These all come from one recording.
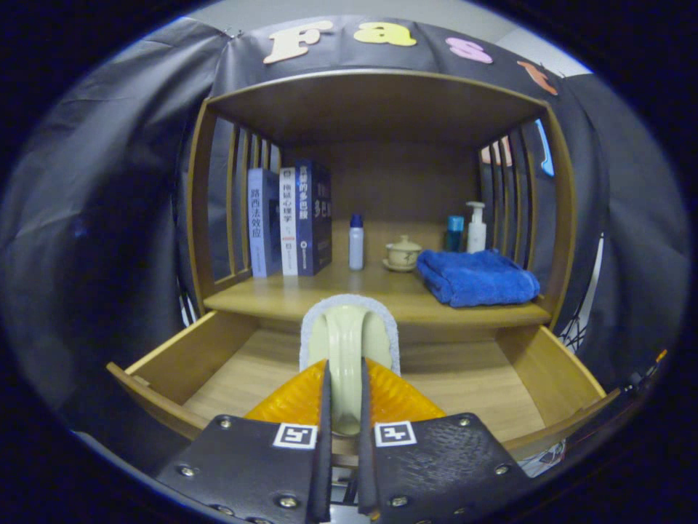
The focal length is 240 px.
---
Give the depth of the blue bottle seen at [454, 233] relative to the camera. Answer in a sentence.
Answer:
The distance from the camera to the blue bottle seen at [454, 233] is 0.508 metres.
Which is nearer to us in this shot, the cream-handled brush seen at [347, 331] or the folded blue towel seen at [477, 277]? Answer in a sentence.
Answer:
From the camera's viewpoint, the closer of the cream-handled brush seen at [347, 331] and the folded blue towel seen at [477, 277] is the cream-handled brush.
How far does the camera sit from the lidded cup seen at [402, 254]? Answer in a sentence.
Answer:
From the lens, the lidded cup seen at [402, 254] is about 0.495 metres away.
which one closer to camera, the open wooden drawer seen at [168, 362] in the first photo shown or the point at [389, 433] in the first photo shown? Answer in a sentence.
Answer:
Between the open wooden drawer seen at [168, 362] in the first photo shown and the point at [389, 433] in the first photo shown, the lens is nearest to the point at [389, 433] in the first photo shown.
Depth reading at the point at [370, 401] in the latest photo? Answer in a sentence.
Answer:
The point at [370, 401] in the latest photo has a depth from the camera of 0.089 metres.
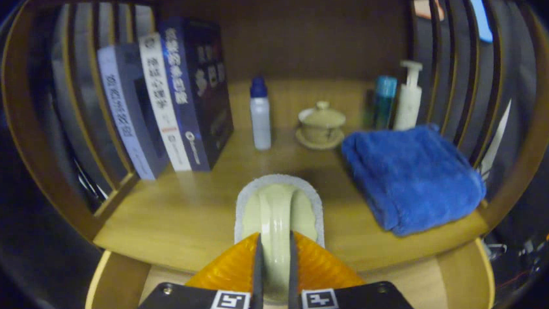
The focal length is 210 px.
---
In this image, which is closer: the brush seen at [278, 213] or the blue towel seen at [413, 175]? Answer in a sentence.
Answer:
Between the brush seen at [278, 213] and the blue towel seen at [413, 175], the lens is nearest to the brush.
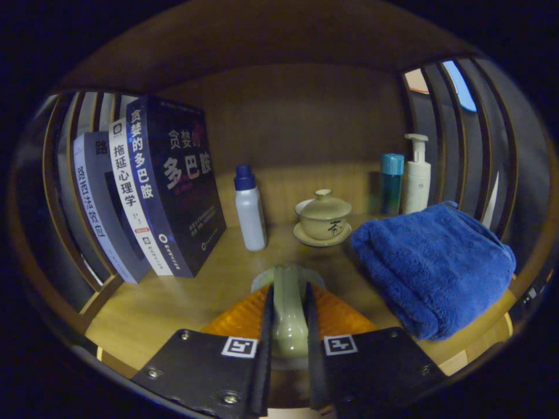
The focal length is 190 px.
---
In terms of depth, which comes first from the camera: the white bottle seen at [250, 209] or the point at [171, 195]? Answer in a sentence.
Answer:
Comparing the white bottle seen at [250, 209] with the point at [171, 195], the nearer to the camera is the point at [171, 195].
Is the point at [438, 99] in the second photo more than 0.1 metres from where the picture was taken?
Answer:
yes
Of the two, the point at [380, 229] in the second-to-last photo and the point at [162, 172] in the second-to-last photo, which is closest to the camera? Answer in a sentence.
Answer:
Between the point at [380, 229] in the second-to-last photo and the point at [162, 172] in the second-to-last photo, the one that comes first in depth is the point at [380, 229] in the second-to-last photo.
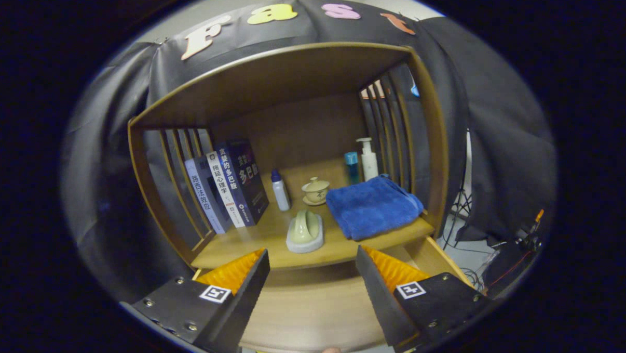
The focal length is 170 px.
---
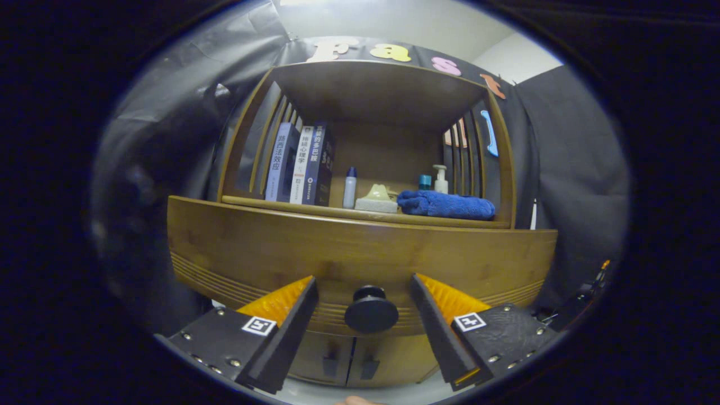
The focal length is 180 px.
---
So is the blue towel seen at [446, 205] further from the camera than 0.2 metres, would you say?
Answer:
yes
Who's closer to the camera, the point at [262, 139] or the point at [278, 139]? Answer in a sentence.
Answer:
In the depth comparison of the point at [262, 139] and the point at [278, 139], the closer one is the point at [262, 139].
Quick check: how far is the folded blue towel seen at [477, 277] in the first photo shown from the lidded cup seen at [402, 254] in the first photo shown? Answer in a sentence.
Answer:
Measured in 3D, the distance from the folded blue towel seen at [477, 277] in the first photo shown to the lidded cup seen at [402, 254] in the first photo shown is 0.209 metres.
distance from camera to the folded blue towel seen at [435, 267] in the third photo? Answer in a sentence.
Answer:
The folded blue towel seen at [435, 267] in the third photo has a depth from the camera of 0.112 metres.
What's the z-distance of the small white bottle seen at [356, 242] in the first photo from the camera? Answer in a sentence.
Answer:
In camera coordinates, the small white bottle seen at [356, 242] in the first photo has a depth of 0.515 metres.
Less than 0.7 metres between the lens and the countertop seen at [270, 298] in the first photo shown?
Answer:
yes
